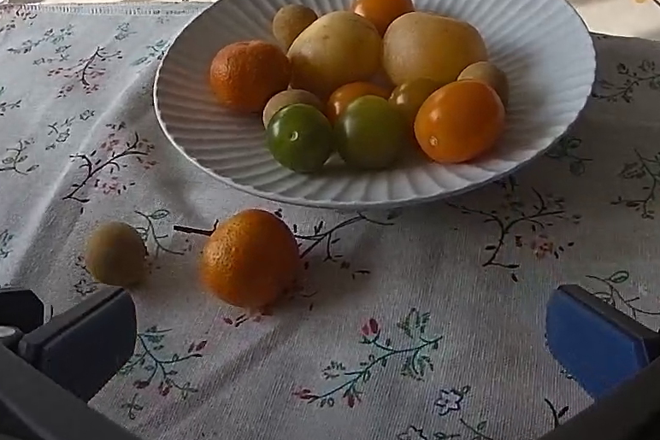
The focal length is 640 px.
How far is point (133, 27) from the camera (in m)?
0.42
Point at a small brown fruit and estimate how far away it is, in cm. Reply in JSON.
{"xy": [116, 252], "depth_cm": 24.4}
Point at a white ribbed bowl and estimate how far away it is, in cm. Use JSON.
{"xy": [535, 8], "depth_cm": 31.5}
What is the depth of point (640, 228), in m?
0.24
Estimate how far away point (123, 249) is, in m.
0.25
